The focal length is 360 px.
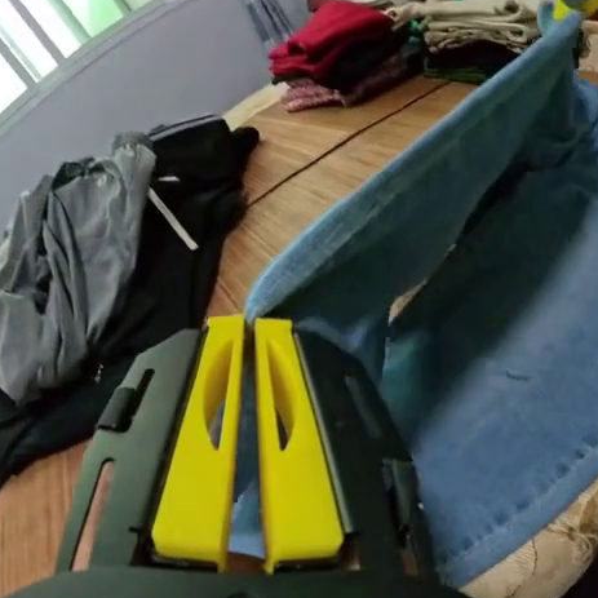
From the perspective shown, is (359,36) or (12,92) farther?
(12,92)

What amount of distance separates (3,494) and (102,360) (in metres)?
0.45

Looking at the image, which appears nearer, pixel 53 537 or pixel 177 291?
pixel 53 537

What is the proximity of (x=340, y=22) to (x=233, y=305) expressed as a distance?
96.2 cm

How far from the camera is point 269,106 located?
5.149ft

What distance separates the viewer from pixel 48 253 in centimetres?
71.9

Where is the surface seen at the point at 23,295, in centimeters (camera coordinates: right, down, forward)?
(-62.3, -2.0, 68.0)

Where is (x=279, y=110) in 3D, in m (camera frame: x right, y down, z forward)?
(-0.062, -0.811, 1.467)

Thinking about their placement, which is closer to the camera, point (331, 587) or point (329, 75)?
point (331, 587)

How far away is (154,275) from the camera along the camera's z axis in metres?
0.76

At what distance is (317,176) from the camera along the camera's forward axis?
3.035ft

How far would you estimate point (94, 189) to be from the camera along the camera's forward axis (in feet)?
2.71

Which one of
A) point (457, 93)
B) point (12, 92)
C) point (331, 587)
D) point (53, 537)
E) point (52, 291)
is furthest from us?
point (12, 92)

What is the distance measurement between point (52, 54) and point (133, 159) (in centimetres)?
241.2

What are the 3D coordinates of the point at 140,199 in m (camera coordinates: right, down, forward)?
(-0.362, -0.238, 0.780)

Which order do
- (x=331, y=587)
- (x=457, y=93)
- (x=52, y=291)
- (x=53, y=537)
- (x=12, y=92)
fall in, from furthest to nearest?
(x=12, y=92) > (x=457, y=93) > (x=52, y=291) > (x=53, y=537) > (x=331, y=587)

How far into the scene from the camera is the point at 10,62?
1857mm

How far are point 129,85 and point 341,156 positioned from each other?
7.403 ft

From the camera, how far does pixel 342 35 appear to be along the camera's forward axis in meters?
0.97

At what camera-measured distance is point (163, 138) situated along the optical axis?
3.119 ft

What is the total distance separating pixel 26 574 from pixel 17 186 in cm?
277.0

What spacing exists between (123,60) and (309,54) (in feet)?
6.66

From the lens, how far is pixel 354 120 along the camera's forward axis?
42.43 inches
